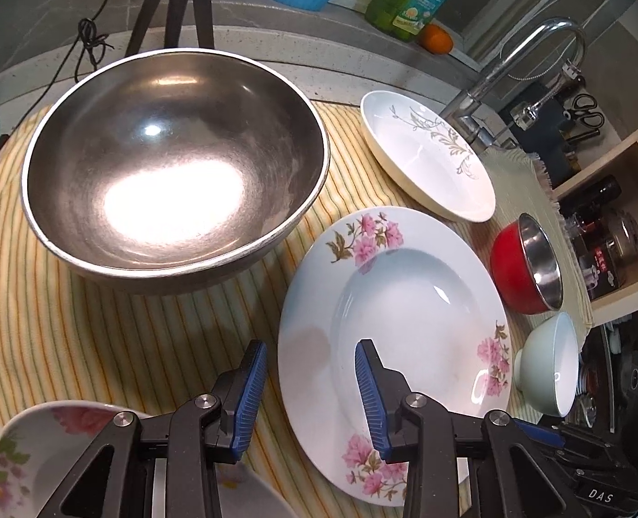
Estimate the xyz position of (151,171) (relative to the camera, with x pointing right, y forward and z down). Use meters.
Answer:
(-0.094, 0.134, -0.051)

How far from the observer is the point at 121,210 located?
118 millimetres

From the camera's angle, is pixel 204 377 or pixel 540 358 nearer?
pixel 204 377

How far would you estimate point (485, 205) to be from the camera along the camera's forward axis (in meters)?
0.26

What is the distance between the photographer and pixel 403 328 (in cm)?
18.5

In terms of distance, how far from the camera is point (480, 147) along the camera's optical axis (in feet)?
1.13

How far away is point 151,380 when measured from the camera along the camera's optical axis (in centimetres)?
11.6

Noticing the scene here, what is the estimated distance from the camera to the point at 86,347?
0.10 m

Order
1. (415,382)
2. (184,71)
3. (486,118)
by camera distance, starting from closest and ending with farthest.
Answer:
(184,71) → (415,382) → (486,118)

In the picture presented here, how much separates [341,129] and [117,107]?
19.7cm

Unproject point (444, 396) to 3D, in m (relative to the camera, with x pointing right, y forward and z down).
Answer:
(0.092, 0.175, 0.100)

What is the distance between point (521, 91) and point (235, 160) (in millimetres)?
777

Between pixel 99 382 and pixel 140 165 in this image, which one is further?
pixel 140 165

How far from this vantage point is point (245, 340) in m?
0.14

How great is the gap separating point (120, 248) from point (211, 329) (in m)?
0.06

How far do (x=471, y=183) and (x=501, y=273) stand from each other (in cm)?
11.7

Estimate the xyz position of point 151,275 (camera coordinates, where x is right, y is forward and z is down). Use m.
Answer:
(-0.049, 0.073, 0.004)

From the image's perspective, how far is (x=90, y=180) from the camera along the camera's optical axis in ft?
0.35

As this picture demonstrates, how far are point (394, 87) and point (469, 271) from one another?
0.39m

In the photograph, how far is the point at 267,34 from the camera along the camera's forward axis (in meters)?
0.28

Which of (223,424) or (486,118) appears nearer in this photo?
(223,424)

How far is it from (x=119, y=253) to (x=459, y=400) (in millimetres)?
237

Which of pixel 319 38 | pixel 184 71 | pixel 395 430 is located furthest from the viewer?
pixel 319 38
